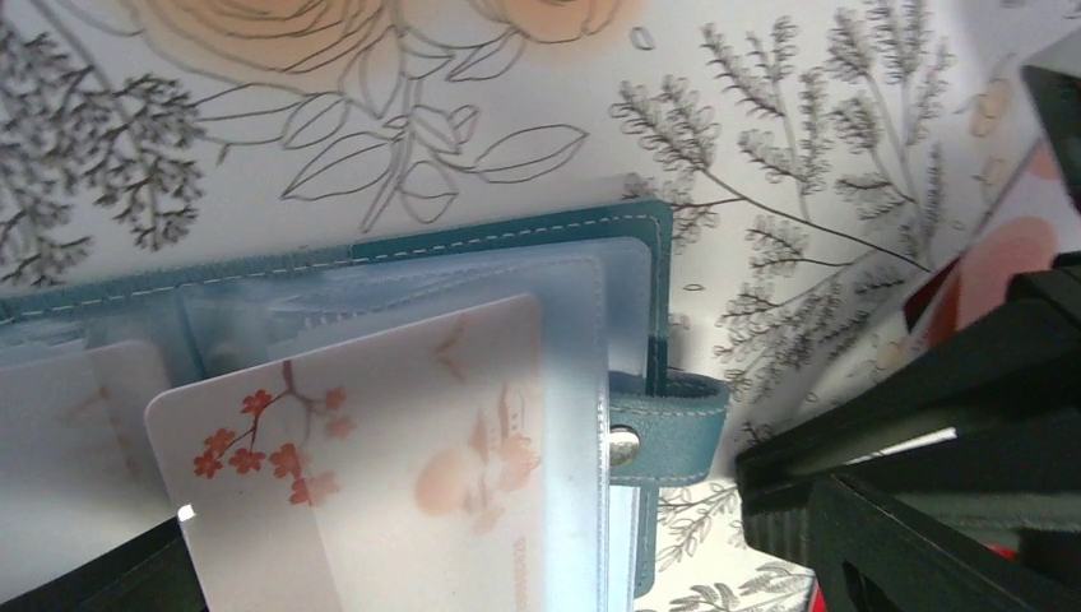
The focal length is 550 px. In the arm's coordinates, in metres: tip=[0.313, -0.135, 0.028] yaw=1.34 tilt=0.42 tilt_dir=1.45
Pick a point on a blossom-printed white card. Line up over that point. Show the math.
Blossom-printed white card: pixel (351, 459)
Spot straight below the gripper: (536, 477)
Offset right in the picture ≈ -0.030 m
Offset up in the picture ≈ 0.015 m
Picture right, in the arm's axes = (cos(yaw), sin(yaw)) = (cos(1.34), sin(1.34)) = (0.229, 0.973)
Picture up, in the arm's axes = (-sin(yaw), cos(yaw)) = (-0.973, 0.229)
Move = offset right × picture right + offset up × picture up = -0.030 × (0.229, 0.973) + 0.015 × (-0.973, 0.229) = (-0.021, -0.026) m
Target = tip + move = (0.313, -0.135) + (-0.021, -0.026) = (0.292, -0.161) m
Distance to move = √((-0.021)² + (-0.026)²) = 0.033 m
Lined up already (within 0.02 m)? 0.033 ≥ 0.02, so no
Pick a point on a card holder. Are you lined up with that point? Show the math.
Card holder: pixel (669, 415)
Spot straight below the gripper: (536, 477)
Offset right in the picture ≈ 0.027 m
Offset up in the picture ≈ 0.007 m
Picture right, in the arm's axes = (cos(yaw), sin(yaw)) = (cos(1.34), sin(1.34)) = (0.229, 0.973)
Picture up, in the arm's axes = (-sin(yaw), cos(yaw)) = (-0.973, 0.229)
Move = offset right × picture right + offset up × picture up = 0.027 × (0.229, 0.973) + 0.007 × (-0.973, 0.229) = (-0.001, 0.028) m
Target = tip + move = (0.313, -0.135) + (-0.001, 0.028) = (0.312, -0.107) m
Distance to move = √((-0.001)² + 0.028²) = 0.028 m
Lined up (within 0.02 m)? 0.028 ≥ 0.02, so no
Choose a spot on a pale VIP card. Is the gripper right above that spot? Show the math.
Pale VIP card: pixel (84, 500)
Spot straight below the gripper: (536, 477)
Offset right in the picture ≈ -0.067 m
Offset up in the picture ≈ 0.014 m (as if seen from straight overhead; perspective puts the point's pixel below the landing spot)
Picture right, in the arm's axes = (cos(yaw), sin(yaw)) = (cos(1.34), sin(1.34)) = (0.229, 0.973)
Picture up, in the arm's axes = (-sin(yaw), cos(yaw)) = (-0.973, 0.229)
Move = offset right × picture right + offset up × picture up = -0.067 × (0.229, 0.973) + 0.014 × (-0.973, 0.229) = (-0.029, -0.062) m
Target = tip + move = (0.313, -0.135) + (-0.029, -0.062) = (0.284, -0.197) m
Distance to move = √((-0.029)² + (-0.062)²) = 0.068 m
Lined up (within 0.02 m)? 0.068 ≥ 0.02, so no
